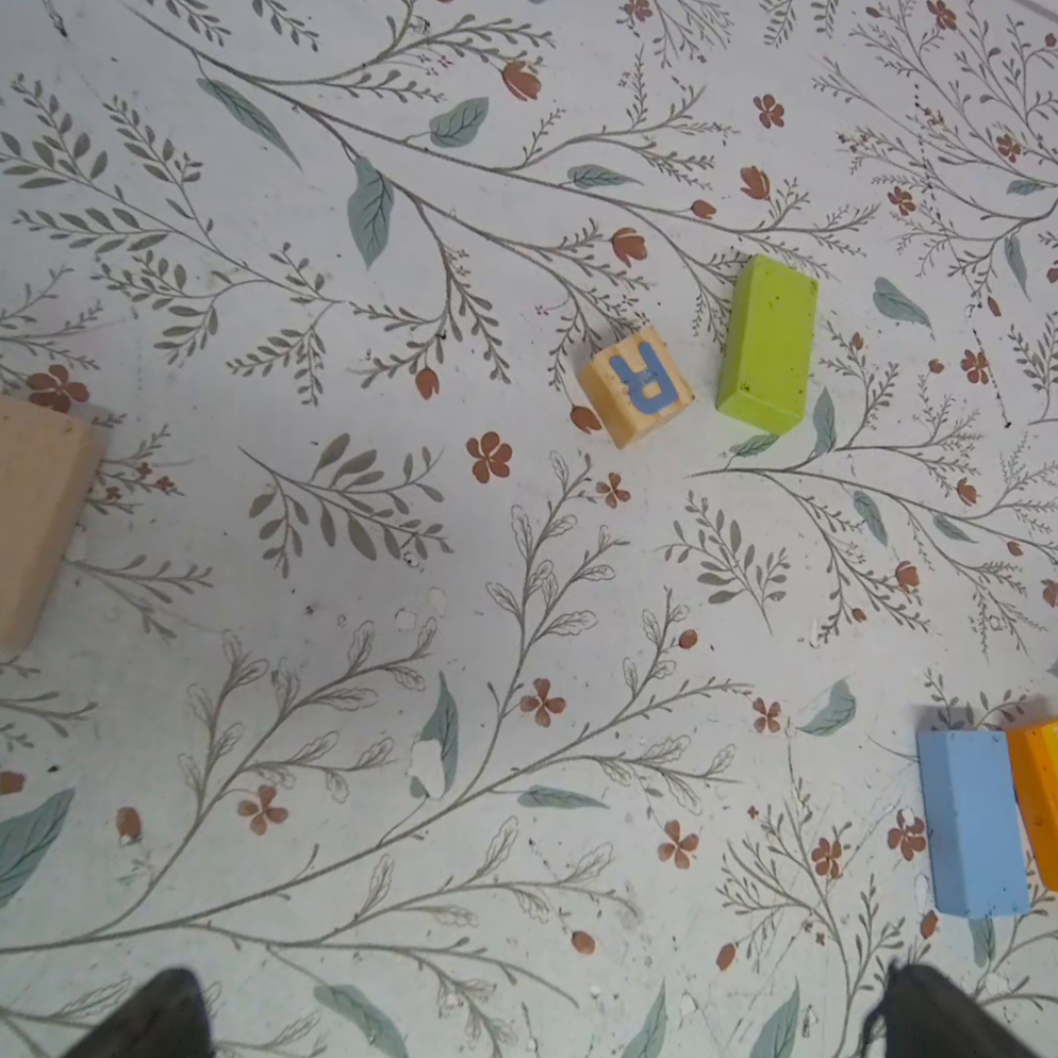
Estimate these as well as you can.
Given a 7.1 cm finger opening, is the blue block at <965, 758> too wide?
no
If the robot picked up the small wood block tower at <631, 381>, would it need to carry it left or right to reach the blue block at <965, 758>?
right
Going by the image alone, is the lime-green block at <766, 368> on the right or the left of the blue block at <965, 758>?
left
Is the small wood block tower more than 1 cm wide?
yes
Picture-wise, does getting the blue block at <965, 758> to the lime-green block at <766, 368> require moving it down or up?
up
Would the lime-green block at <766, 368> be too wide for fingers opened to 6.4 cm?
no
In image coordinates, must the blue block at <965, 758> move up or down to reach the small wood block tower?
up
